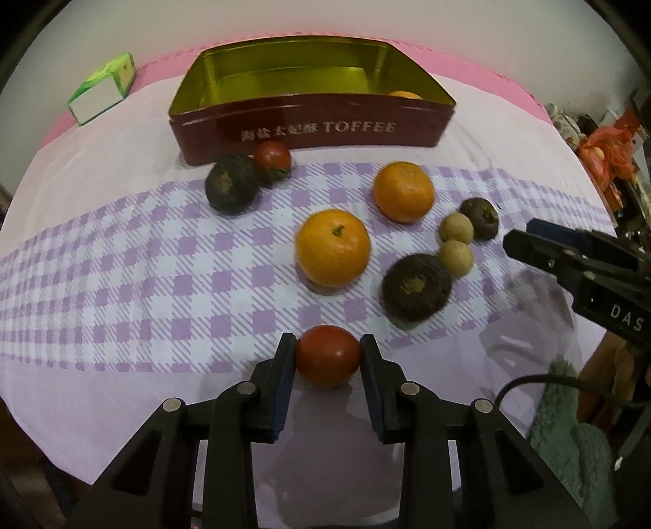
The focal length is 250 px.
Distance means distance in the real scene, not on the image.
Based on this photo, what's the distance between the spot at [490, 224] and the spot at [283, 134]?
16.6 centimeters or so.
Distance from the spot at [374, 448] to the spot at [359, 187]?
I'd say 17.0 centimeters.
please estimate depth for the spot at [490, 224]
Looks like 15.2 centimeters.
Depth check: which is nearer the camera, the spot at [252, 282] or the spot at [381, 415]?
It looks like the spot at [381, 415] is nearer.
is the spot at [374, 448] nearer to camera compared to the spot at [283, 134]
yes
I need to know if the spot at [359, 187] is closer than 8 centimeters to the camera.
no
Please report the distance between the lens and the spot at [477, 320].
14.5 centimeters, roughly.
